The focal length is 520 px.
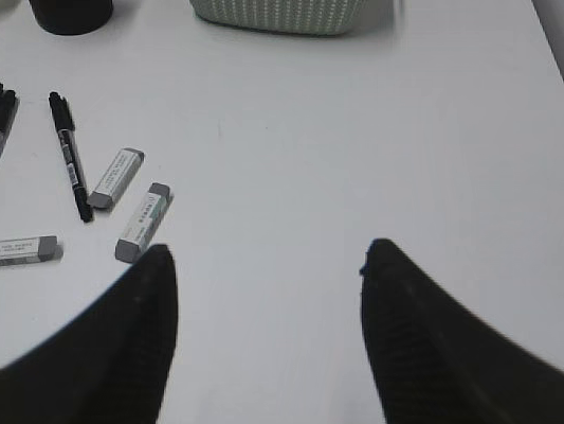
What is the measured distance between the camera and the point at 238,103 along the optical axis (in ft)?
1.462

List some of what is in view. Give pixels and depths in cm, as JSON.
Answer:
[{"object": "pens", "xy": [70, 152], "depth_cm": 39.9}]

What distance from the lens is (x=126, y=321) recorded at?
3.40 inches

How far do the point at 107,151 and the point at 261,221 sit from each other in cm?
13.9

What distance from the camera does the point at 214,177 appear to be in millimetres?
401

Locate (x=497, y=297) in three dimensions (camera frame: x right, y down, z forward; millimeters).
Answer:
(145, 57, 358)

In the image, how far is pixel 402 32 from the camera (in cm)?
51.0

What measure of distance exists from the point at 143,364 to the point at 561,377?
6.6 cm

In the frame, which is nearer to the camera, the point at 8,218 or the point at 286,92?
the point at 8,218

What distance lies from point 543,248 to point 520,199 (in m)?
0.042

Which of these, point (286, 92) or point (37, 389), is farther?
point (286, 92)

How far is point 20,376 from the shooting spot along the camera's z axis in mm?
72

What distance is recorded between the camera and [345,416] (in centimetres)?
31.3

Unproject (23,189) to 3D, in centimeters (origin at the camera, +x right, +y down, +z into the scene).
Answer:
(-19.2, -1.7, 38.7)

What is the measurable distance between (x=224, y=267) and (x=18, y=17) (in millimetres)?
339

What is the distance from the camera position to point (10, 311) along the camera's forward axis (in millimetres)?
338

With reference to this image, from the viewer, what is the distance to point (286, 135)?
0.428 metres

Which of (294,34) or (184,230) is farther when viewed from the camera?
(294,34)
